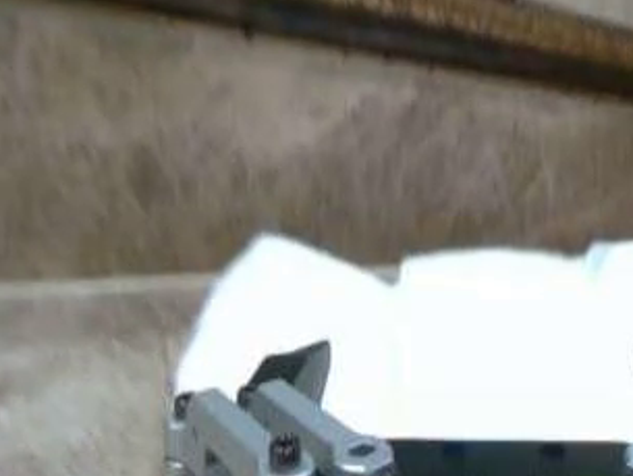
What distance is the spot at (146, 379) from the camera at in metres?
about 0.358 m

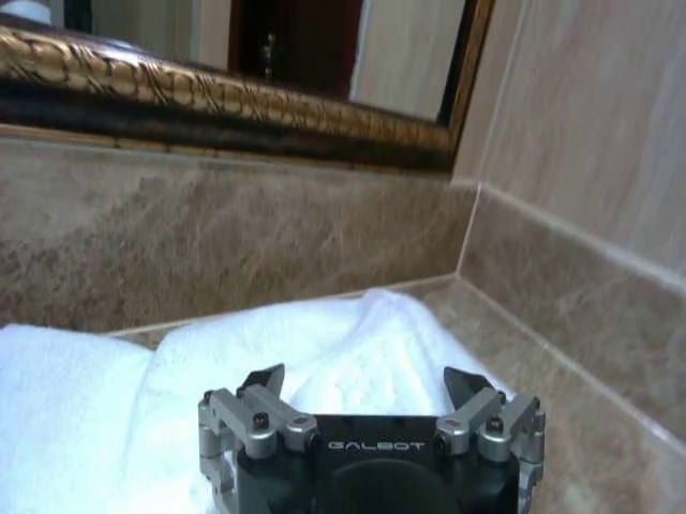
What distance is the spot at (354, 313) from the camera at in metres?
about 0.311 m

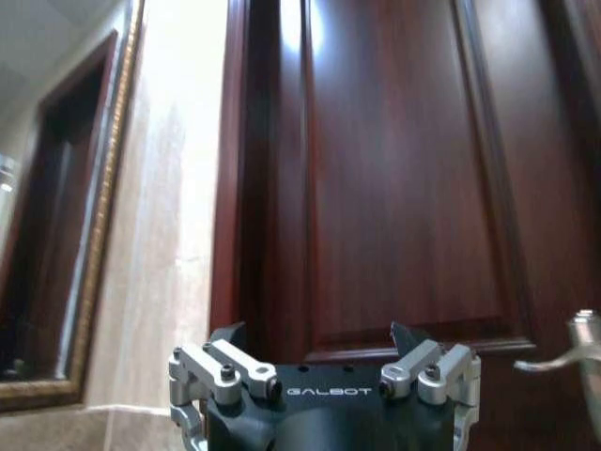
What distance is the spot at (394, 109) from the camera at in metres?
about 0.685 m

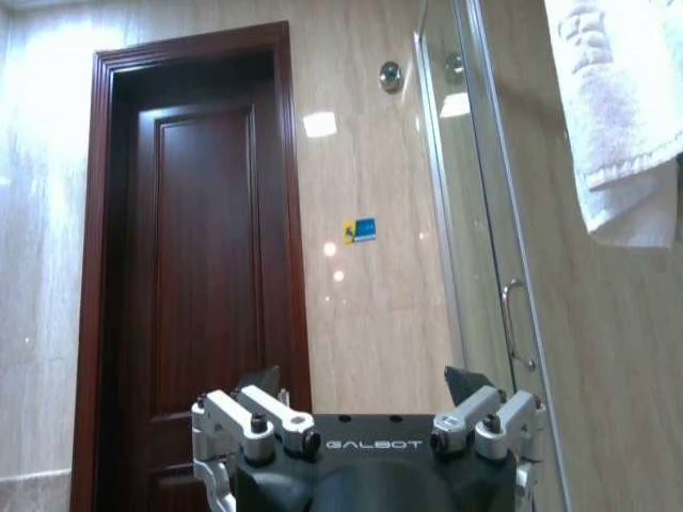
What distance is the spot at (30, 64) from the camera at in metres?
about 1.439 m

